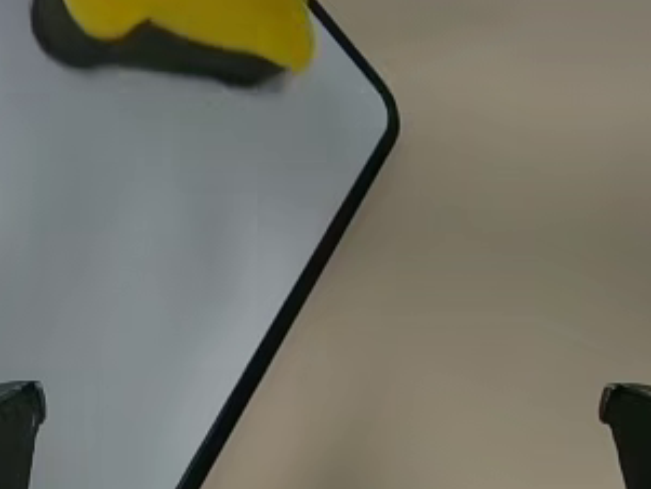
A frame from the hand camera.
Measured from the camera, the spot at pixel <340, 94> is 10.1 inches away.
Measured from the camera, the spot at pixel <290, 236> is 8.7 inches away.
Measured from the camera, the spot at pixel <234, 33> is 7.6 inches away.
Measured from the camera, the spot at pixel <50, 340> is 6.5 inches away.
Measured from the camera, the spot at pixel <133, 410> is 6.8 inches away.
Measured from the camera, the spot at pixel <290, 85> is 9.5 inches away.
